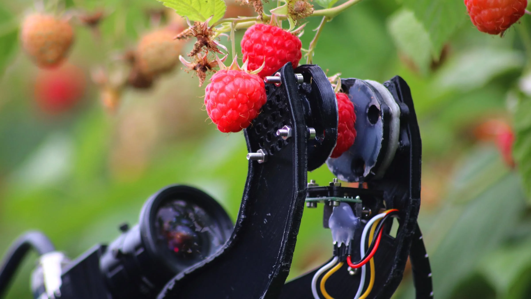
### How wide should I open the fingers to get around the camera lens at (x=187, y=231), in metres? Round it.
0.03 m

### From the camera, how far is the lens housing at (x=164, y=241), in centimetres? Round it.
32 cm

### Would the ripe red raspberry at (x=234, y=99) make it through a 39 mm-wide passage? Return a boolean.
true

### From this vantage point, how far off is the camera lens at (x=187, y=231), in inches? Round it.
13 in

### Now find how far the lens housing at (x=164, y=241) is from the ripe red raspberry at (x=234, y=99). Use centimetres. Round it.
9 cm

